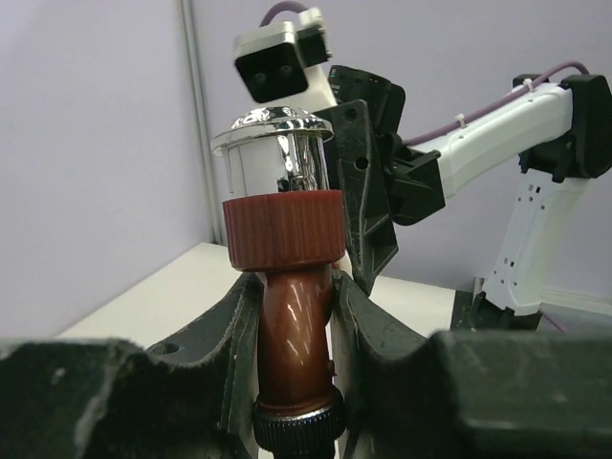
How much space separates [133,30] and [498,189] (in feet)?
2.704

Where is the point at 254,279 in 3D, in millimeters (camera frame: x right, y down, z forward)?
(-18, 16, 126)

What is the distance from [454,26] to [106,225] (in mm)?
789

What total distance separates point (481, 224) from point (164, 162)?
2.450ft

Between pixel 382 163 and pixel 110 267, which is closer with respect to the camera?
pixel 382 163

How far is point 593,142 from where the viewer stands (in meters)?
0.405

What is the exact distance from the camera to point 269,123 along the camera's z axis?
10.5 cm

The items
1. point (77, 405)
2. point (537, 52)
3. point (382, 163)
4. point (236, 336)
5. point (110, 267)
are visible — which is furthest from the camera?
point (110, 267)

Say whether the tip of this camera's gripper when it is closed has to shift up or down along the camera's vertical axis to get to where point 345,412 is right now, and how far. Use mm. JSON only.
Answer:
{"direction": "down", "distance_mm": 30}

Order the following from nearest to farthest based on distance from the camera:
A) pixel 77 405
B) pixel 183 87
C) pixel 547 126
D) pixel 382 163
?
pixel 77 405 < pixel 382 163 < pixel 547 126 < pixel 183 87

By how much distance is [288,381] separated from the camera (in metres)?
0.094

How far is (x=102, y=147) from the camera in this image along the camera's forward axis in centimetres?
74.8

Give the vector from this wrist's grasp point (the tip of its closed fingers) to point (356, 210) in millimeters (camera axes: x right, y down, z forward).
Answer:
(30, -30, 58)

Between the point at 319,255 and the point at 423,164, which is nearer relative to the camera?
the point at 319,255

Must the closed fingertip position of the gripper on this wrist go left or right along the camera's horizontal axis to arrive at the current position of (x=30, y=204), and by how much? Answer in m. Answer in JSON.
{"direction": "left", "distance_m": 0.473}

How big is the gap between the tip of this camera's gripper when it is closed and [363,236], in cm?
7.2

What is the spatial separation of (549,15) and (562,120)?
1.155 feet

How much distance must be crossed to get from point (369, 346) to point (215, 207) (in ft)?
3.462

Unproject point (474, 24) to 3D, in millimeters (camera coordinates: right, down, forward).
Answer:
(301, -372, 667)

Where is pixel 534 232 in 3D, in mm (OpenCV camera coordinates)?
(289, 2, 473)

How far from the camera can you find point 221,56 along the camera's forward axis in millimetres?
905

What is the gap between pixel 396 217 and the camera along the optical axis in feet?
1.121

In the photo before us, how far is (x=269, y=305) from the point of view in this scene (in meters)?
0.103

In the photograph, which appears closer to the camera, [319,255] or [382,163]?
[319,255]

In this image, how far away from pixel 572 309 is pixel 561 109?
0.525 metres

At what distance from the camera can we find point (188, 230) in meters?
1.031

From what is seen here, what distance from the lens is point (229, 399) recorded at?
0.233ft
